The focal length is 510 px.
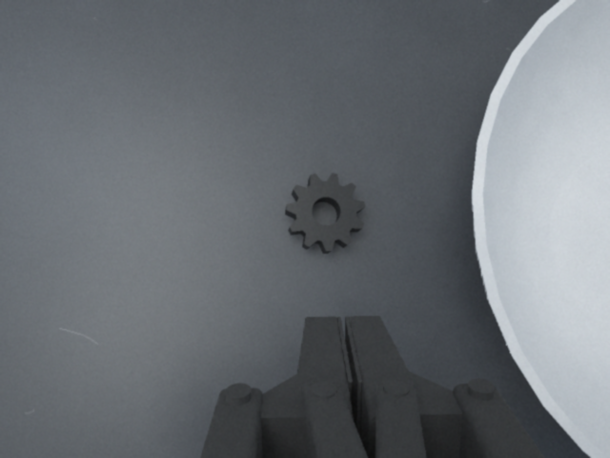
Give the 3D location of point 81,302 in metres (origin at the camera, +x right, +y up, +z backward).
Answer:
(-0.075, -0.025, -0.171)

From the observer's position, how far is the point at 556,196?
189mm

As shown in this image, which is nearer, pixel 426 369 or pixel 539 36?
pixel 539 36

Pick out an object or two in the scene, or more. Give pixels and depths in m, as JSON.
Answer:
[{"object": "gear", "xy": [332, 197], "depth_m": 0.176}]

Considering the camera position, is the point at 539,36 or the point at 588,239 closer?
the point at 539,36

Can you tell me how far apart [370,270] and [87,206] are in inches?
4.00

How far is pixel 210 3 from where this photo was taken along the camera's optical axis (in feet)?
0.631

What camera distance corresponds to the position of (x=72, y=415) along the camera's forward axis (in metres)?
0.165

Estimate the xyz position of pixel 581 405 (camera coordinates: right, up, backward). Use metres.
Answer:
(0.084, -0.054, -0.154)

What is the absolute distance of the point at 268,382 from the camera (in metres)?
0.173

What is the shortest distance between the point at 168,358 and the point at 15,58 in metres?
0.120

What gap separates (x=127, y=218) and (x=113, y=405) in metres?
0.062

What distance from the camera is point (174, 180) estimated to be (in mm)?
180

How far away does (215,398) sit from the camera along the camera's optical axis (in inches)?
6.71

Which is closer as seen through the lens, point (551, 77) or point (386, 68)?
point (551, 77)

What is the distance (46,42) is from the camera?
184 millimetres

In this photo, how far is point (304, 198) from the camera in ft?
0.574

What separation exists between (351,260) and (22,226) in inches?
4.48
